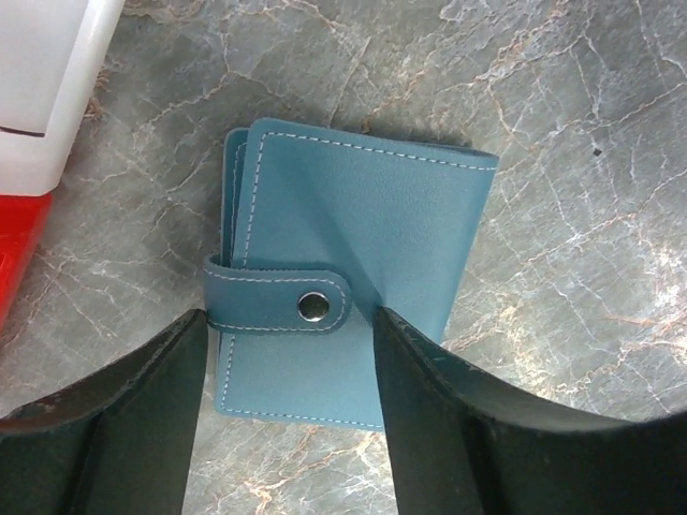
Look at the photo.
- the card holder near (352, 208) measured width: 3.1 inches
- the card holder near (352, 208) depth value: 5.2 inches
